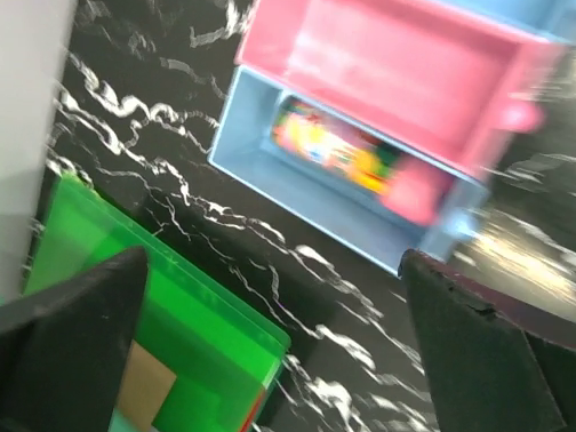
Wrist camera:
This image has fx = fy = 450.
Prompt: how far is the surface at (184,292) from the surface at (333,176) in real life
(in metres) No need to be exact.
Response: ~0.20 metres.

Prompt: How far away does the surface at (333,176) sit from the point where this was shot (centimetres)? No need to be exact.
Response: ~35 centimetres.

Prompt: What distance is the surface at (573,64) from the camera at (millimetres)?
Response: ~273 millimetres.

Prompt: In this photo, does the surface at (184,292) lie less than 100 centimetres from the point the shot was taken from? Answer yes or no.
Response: Yes.

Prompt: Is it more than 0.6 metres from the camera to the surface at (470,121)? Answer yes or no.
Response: No.

